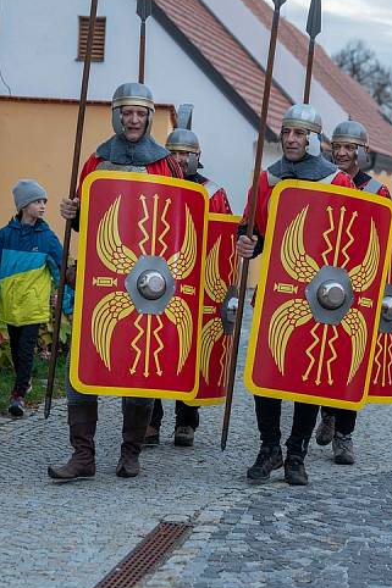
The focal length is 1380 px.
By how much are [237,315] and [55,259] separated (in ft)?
5.52

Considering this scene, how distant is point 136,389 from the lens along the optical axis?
647 centimetres

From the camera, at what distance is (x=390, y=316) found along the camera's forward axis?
7.57 meters

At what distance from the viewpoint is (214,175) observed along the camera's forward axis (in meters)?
21.4

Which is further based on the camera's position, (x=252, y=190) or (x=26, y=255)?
(x=26, y=255)

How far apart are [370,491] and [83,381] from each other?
1.49 m

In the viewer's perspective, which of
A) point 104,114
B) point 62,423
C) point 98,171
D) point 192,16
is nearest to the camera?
point 98,171

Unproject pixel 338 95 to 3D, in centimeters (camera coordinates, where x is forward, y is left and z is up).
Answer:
(3590, -374, 519)

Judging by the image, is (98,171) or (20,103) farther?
(20,103)

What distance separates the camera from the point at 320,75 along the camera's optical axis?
35.7 m

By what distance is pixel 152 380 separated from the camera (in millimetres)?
6496

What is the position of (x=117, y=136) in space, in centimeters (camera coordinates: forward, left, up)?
(652, 37, 75)

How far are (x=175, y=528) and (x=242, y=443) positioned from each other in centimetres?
232

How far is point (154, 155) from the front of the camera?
648cm

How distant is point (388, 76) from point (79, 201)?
6314cm

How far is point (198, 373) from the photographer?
6746mm

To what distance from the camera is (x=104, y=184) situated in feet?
21.0

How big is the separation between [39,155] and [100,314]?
21.7 feet

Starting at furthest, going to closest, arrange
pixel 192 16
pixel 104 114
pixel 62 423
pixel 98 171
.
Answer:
pixel 192 16 → pixel 104 114 → pixel 62 423 → pixel 98 171

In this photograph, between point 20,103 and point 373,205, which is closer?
point 373,205

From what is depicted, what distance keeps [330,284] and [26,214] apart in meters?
2.45

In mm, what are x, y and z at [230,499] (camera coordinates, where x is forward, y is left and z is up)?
(6258, -155, -927)

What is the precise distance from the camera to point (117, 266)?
6.43 m
